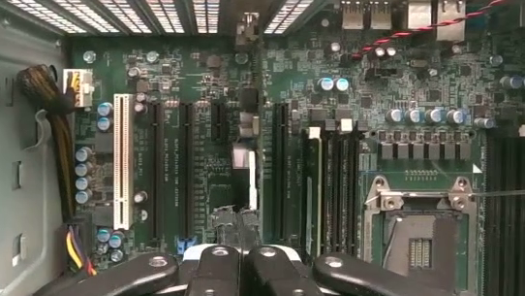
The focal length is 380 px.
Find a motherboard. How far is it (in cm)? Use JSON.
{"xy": [360, 157], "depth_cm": 25.4}
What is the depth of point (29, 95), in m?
0.19
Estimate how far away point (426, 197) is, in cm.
25.1
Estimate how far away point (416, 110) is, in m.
0.25
